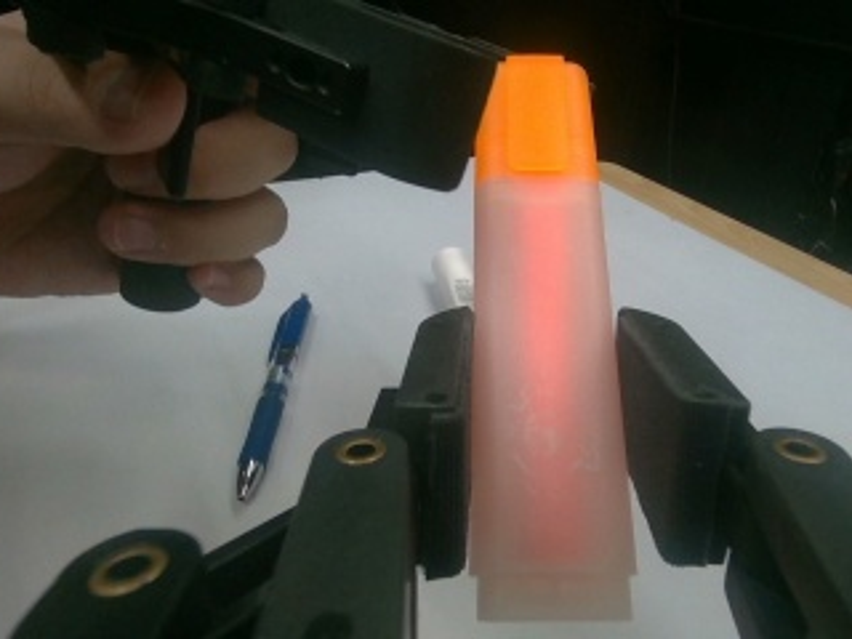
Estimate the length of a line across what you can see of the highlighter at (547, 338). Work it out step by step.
True size ≈ 2.1 cm
Edges: (475, 338), (611, 338)
Size in pixels = 611 - 475 = 136 px
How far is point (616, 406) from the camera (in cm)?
8.6
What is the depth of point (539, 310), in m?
0.089
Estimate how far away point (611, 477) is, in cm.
8.1
